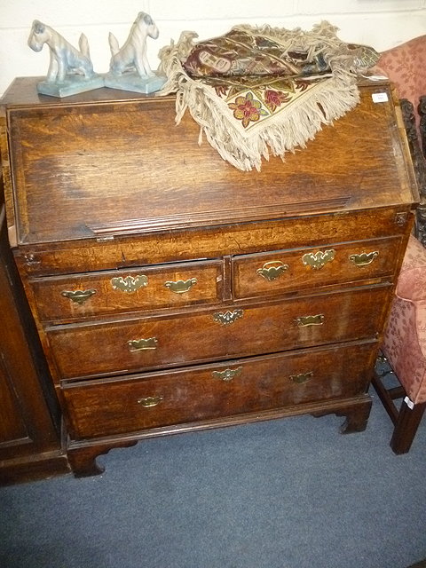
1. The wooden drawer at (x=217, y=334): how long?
3.0 feet
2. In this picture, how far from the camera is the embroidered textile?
5.3 feet
